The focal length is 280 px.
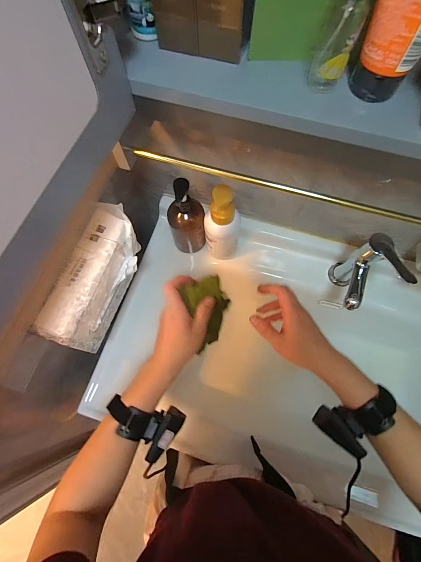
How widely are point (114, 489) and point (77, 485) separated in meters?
0.06

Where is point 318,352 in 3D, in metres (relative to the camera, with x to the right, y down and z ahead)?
(0.146, 0.097, 0.380)

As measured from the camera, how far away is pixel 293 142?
0.45m

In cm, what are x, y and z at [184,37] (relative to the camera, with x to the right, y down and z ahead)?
(-2.8, -25.7, 30.3)

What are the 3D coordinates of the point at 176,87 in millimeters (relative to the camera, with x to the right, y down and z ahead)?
(-37, -216, 320)

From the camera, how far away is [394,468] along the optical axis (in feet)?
1.12

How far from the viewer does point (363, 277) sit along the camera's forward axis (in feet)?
1.74

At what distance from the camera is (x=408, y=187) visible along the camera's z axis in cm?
47.1

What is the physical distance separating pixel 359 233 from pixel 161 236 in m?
0.44

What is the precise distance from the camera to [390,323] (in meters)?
0.63

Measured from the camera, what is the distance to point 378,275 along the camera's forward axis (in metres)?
0.62

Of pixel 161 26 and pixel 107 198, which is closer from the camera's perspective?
pixel 161 26

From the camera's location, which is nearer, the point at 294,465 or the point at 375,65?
the point at 375,65

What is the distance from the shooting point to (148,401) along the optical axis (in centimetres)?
37.8

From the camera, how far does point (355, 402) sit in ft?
1.16

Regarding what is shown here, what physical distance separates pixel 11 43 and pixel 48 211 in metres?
0.29

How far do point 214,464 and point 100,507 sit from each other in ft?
0.71

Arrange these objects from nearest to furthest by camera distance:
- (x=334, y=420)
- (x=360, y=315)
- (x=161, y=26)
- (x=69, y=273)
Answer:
(x=161, y=26) < (x=334, y=420) < (x=69, y=273) < (x=360, y=315)

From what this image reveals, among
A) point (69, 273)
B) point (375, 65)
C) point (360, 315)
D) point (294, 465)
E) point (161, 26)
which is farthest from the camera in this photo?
point (360, 315)

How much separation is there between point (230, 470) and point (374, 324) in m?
0.45

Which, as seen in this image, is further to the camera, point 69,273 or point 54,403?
point 54,403

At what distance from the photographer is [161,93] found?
1.059ft

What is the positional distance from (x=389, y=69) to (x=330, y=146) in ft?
0.60
